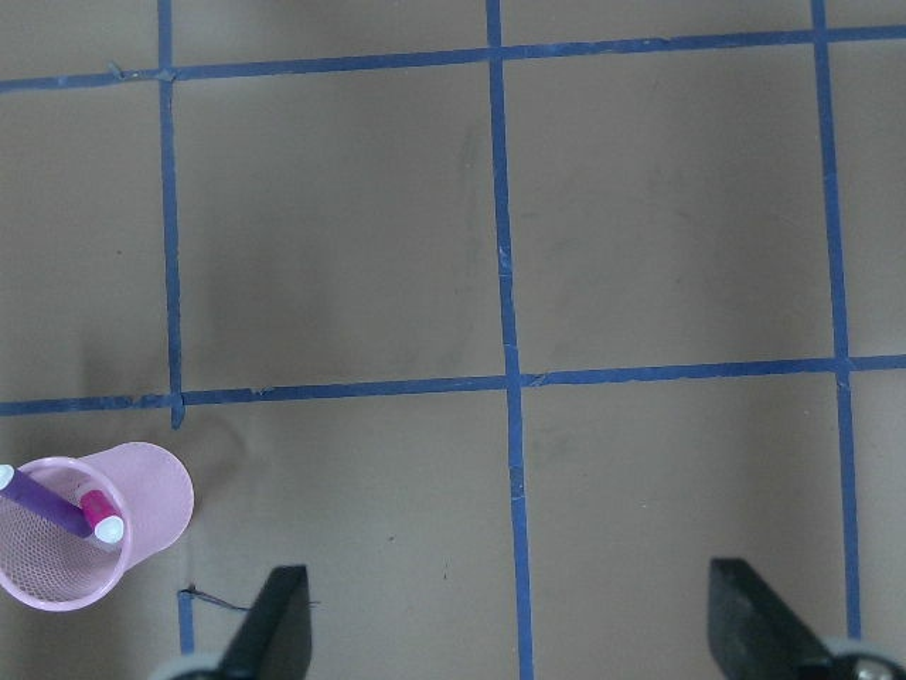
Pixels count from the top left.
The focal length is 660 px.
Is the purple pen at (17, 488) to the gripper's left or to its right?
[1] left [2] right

[1]

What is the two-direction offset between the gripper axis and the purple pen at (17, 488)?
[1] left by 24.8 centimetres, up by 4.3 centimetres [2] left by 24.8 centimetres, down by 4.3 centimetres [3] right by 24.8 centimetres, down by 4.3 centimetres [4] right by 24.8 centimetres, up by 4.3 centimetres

[2]

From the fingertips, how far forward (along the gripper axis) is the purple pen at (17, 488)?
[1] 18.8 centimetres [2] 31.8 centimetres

[1]

